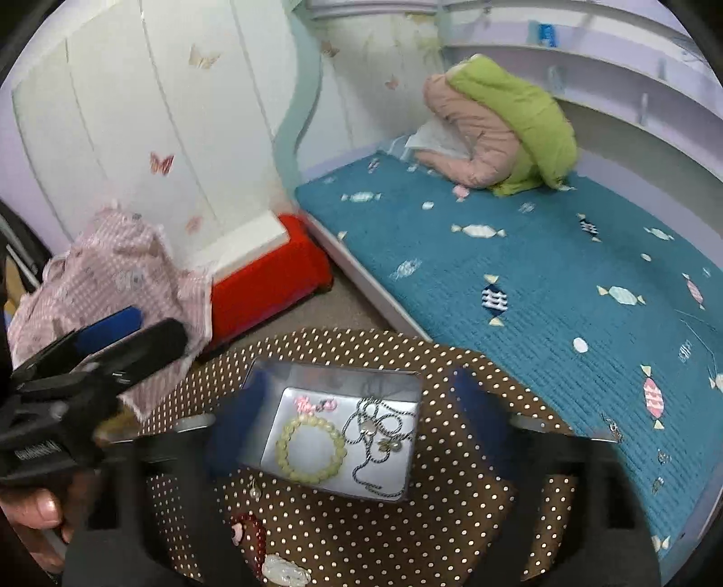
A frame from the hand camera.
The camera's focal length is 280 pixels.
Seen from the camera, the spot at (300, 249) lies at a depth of 115.1 centimeters.
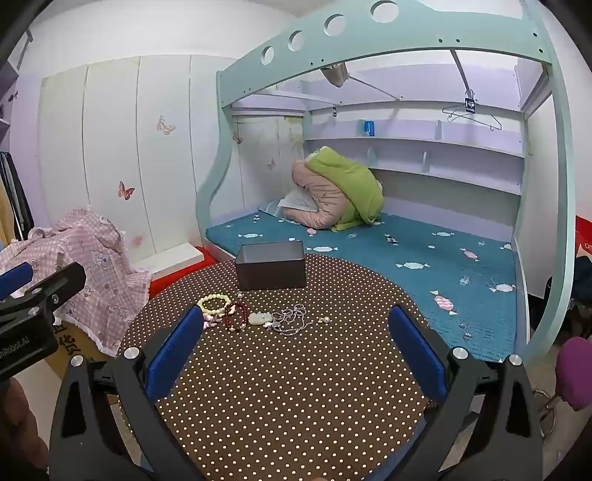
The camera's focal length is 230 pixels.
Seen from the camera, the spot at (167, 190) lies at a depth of 138.0 centimeters.
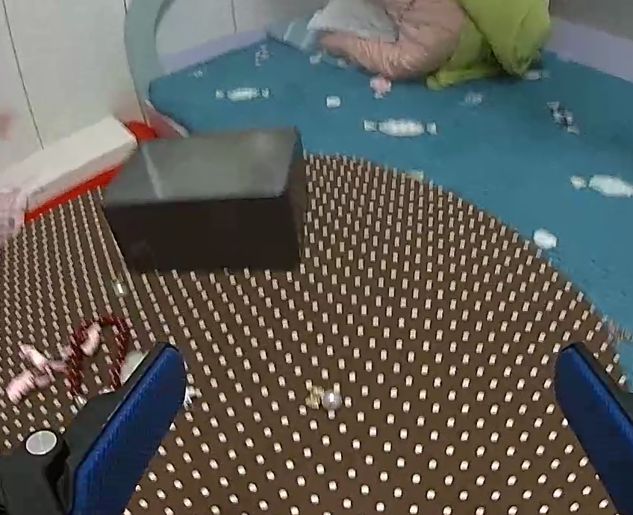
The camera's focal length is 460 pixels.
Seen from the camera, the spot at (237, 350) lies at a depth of 28.6 centimeters.
